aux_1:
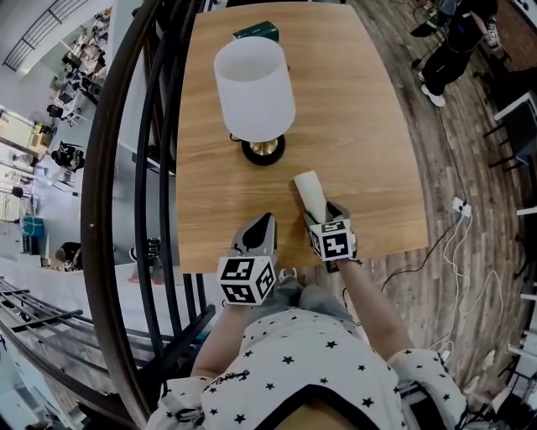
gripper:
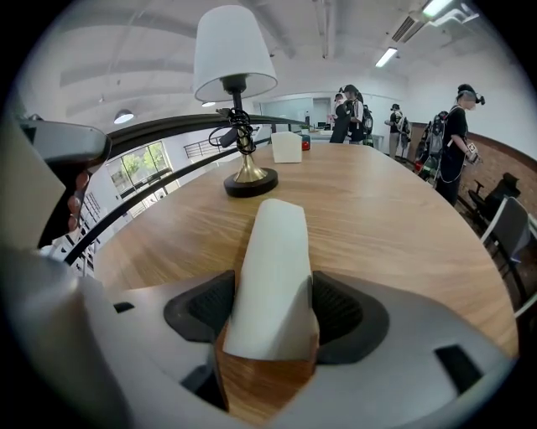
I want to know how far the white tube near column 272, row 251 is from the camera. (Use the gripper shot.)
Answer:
4.1 inches.
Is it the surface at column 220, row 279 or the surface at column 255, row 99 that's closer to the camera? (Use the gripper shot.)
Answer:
The surface at column 220, row 279.
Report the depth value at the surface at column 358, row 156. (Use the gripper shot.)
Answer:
18.3 inches.
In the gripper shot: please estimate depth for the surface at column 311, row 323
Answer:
3.0 inches.
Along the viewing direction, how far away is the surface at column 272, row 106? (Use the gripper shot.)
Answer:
157.2 inches.
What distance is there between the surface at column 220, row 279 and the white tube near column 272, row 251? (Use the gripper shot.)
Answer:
1.8 inches.
